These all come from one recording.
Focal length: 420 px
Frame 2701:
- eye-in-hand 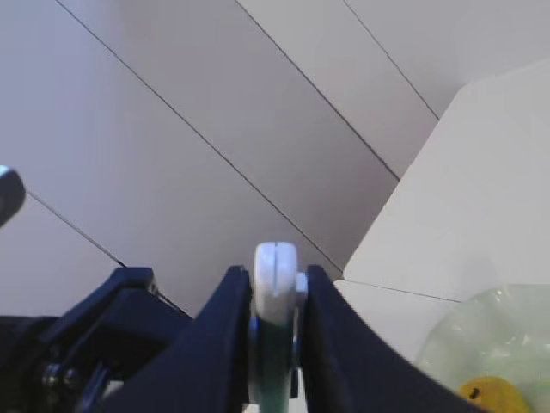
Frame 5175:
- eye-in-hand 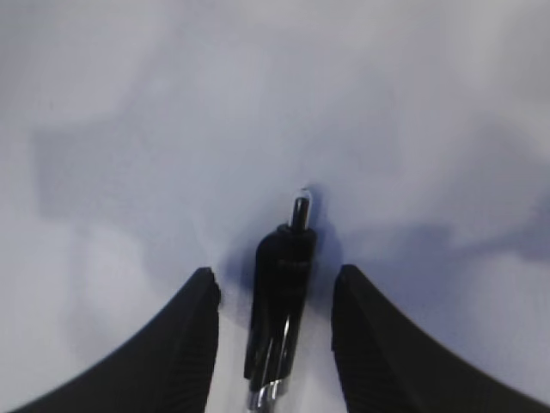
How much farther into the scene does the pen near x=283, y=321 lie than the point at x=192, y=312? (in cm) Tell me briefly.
Approximately 2.6 centimetres.
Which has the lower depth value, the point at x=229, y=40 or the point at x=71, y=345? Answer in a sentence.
The point at x=229, y=40 is in front.
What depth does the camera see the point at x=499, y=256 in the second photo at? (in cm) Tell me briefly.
Somewhere near 11.4 centimetres.
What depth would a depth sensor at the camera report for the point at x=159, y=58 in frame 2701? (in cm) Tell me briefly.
Roughly 114.9 centimetres.
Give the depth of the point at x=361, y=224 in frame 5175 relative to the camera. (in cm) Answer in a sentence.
It's roughly 11.8 centimetres from the lens.
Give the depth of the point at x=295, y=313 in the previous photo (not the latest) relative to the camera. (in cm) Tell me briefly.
Somewhere near 10.6 centimetres.
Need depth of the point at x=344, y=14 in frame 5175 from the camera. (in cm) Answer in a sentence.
That's 11.0 centimetres.
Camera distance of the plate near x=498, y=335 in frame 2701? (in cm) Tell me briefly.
50.6 centimetres from the camera.
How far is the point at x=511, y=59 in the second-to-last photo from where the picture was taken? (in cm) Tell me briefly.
About 95.7 centimetres from the camera.
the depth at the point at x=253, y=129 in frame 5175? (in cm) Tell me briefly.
Close to 11.8 centimetres.
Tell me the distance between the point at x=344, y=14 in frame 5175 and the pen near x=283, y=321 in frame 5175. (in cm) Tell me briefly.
Close to 8.3 centimetres.
